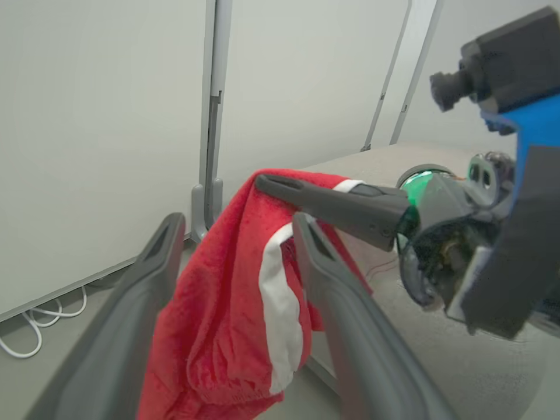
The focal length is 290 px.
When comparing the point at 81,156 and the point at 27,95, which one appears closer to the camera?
the point at 27,95

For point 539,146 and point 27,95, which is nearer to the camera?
point 539,146

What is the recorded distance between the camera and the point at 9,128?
412 millimetres

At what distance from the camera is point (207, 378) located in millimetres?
195

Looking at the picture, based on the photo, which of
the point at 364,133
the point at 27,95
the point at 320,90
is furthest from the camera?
the point at 364,133

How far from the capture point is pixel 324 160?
1.37m

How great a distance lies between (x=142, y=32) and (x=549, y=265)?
0.67 meters

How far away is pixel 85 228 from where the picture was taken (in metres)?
0.59

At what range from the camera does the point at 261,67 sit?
2.674 ft

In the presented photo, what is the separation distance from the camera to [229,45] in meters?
0.70

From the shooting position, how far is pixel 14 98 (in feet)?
1.32

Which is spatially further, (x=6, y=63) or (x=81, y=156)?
(x=81, y=156)

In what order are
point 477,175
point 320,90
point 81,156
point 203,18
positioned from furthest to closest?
point 320,90 > point 203,18 > point 81,156 > point 477,175

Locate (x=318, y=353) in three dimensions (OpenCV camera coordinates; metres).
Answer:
(0.068, 0.260, 0.530)

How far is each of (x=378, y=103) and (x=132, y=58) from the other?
1368 millimetres

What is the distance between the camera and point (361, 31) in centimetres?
114.4

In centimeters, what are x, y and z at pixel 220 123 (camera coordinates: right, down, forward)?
(-16.7, -24.5, 78.5)

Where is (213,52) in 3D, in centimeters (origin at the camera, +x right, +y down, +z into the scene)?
(-16.4, -39.1, 67.4)

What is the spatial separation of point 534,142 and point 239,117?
0.80m

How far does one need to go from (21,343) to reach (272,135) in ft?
2.91

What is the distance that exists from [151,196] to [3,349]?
0.46m

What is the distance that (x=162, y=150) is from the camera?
0.67m
